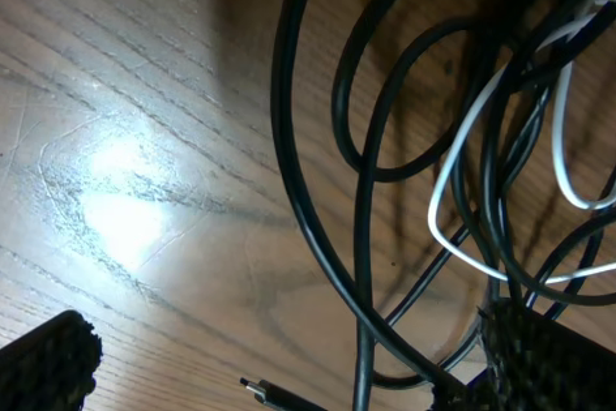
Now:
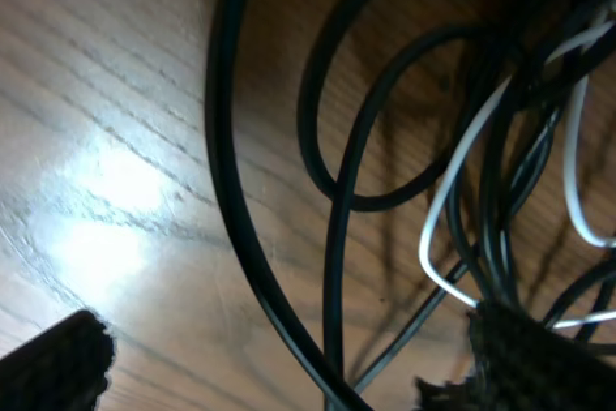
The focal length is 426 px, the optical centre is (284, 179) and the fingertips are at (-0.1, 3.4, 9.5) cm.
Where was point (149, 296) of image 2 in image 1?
[185, 265]
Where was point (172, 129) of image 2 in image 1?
[209, 115]
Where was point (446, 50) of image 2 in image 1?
[451, 40]
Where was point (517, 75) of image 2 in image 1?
[512, 61]
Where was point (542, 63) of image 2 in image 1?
[534, 50]
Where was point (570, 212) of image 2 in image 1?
[559, 181]
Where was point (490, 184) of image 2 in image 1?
[489, 158]
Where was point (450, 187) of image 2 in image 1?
[454, 162]
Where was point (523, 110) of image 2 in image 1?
[518, 91]
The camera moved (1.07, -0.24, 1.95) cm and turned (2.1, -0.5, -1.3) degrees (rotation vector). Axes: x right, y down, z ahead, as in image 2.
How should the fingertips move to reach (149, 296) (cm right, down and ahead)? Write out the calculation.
Same point in image 1: (185, 265)
Lens distortion: small
With the camera's turn undone = (185, 265) rotated by (-2.1, 0.5, 1.3) degrees = (186, 279)
Shift in x = 186 - 149 = 37 px
Pixels from centre = 186 - 284 = -98 px
Depth = (focal length × move right - pixels from centre × move ahead) / shift = (426 × 1.07 - (-98) × 1.95) / 37 = (455.82 - (-191.1)) / 37 = 646.92 / 37 = 17.5 cm
Right of the camera = (x - centre x) × depth / focal length = (149 - 284) × 17.5 / 426 = -5.5 cm
Down from the camera = (y - centre y) × depth / focal length = (296 - 179) × 17.5 / 426 = 4.8 cm
From the fingertips = (right, down, depth) - fingertips = (-5.5, 4.8, 17.5) - (-0.1, 3.4, 9.5) = (-5.4, 1.4, 8.0) cm
Between the fingers? no
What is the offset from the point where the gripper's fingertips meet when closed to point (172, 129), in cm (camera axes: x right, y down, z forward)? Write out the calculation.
Same point in image 1: (209, 115)
Lens distortion: small
With the camera's turn undone = (209, 115) rotated by (-2.1, 0.5, 1.3) degrees = (214, 129)
Shift in x = 214 - 172 = 42 px
Pixels from centre = 214 - 284 = -70 px
Depth = (focal length × move right - pixels from centre × move ahead) / shift = (426 × 1.07 - (-70) × 1.95) / 42 = (455.82 - (-136.5)) / 42 = 592.32 / 42 = 14.1 cm
Right of the camera = (x - centre x) × depth / focal length = (172 - 284) × 14.1 / 426 = -3.7 cm
Down from the camera = (y - centre y) × depth / focal length = (129 - 179) × 14.1 / 426 = -1.7 cm
From the fingertips = (right, down, depth) - fingertips = (-3.7, -1.7, 14.1) - (-0.1, 3.4, 9.5) = (-3.6, -5.1, 4.6) cm
Between the fingers? no
